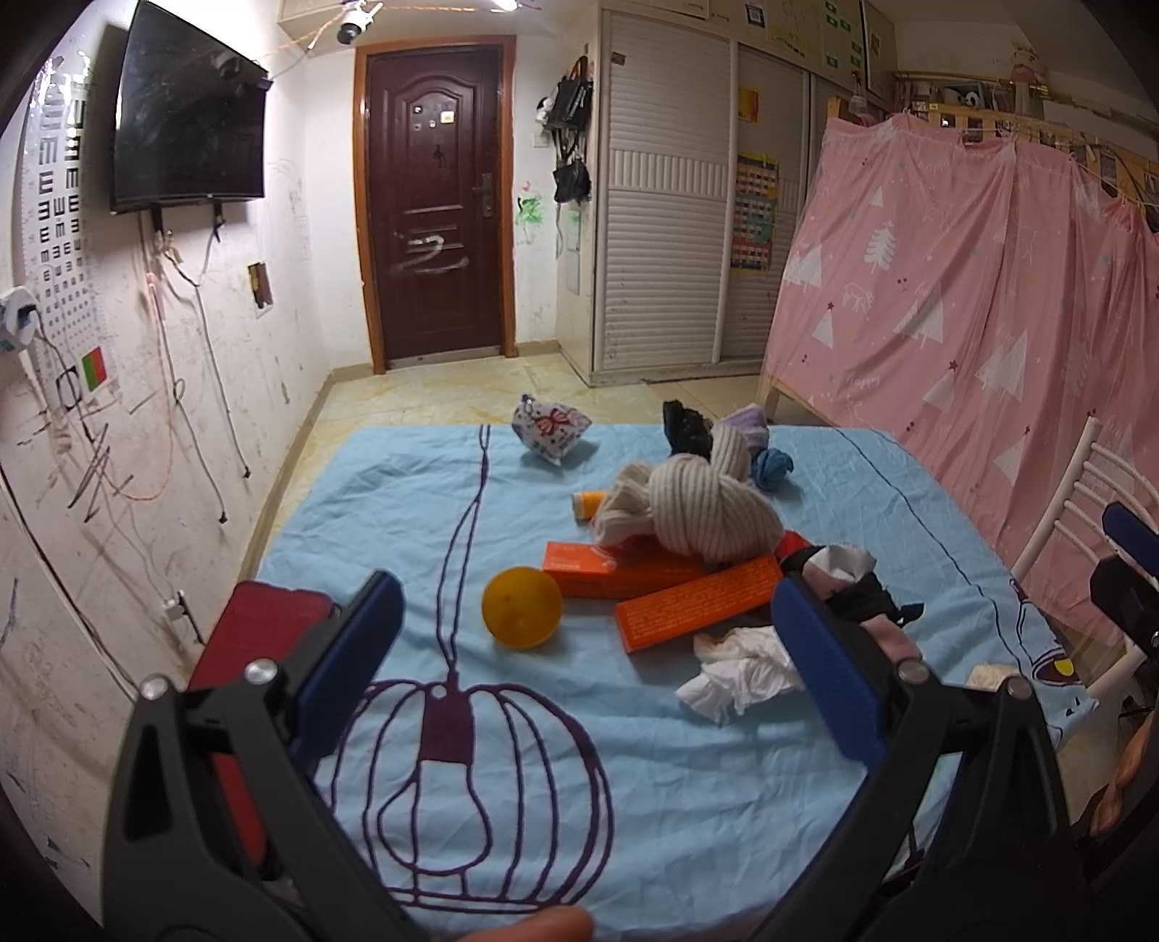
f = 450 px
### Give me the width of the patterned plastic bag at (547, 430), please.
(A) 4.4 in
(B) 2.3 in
B

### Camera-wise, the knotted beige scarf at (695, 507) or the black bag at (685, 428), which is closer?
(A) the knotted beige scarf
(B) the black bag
A

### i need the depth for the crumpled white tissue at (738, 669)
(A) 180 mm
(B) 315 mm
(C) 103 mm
A

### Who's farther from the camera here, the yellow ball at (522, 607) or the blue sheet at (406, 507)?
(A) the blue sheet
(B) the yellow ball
A

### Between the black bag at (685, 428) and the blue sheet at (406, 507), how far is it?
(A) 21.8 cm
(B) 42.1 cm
A

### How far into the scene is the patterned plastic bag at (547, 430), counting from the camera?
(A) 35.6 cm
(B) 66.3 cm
A

